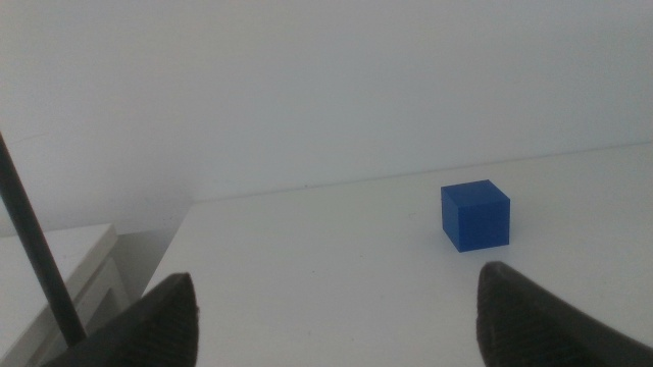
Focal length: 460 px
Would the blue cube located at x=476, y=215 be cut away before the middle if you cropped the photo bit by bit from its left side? no
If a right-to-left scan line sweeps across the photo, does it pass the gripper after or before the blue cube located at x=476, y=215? after
